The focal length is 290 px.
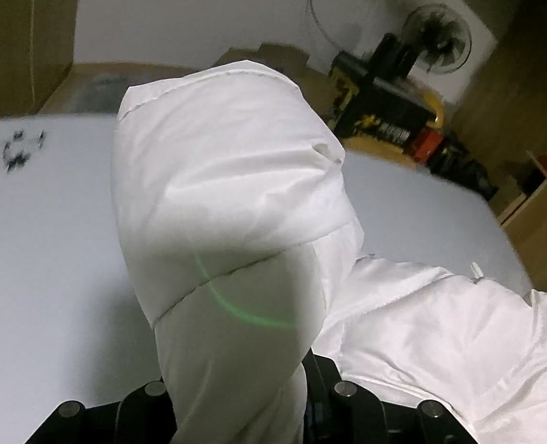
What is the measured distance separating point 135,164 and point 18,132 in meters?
0.399

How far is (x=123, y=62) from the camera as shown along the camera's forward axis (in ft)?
4.074

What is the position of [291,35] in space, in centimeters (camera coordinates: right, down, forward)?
(11.5, -106.0, 140.6)

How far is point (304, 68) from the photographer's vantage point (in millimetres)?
1385

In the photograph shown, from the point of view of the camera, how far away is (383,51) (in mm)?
1329

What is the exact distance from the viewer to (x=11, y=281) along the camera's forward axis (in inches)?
7.05

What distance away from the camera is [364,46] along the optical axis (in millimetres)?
1545

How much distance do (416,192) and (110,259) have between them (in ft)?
1.774

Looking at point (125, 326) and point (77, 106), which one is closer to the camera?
point (125, 326)

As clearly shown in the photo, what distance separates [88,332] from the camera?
185 millimetres

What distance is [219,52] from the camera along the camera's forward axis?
4.535 ft

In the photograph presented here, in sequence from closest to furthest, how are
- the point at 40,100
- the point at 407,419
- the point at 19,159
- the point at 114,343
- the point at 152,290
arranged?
the point at 407,419 < the point at 152,290 < the point at 114,343 < the point at 19,159 < the point at 40,100

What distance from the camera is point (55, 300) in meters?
0.188

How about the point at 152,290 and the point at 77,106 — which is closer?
the point at 152,290

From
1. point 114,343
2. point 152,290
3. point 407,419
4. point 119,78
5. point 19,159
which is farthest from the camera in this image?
point 119,78

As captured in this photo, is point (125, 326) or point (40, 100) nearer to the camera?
point (125, 326)

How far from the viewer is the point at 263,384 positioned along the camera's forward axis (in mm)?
69

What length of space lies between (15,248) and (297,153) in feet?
0.916

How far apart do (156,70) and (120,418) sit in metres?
1.678

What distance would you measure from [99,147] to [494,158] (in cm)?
242.5

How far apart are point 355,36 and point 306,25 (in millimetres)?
331

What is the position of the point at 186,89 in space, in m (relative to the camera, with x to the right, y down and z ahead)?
(-0.035, -0.056, 0.109)

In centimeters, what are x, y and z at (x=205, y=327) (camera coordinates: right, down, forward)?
(-1.8, 2.9, 7.4)
